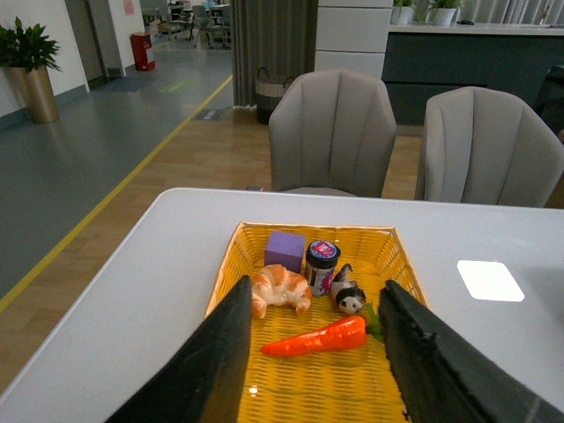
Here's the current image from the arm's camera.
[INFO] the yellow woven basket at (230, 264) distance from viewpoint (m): 0.53
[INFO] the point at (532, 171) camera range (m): 1.08
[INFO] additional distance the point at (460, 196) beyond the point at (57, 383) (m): 0.71
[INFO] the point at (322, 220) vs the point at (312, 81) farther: point at (312, 81)
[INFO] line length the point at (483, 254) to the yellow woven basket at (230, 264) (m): 0.48
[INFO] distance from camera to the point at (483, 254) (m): 0.67
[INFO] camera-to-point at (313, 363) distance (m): 0.45
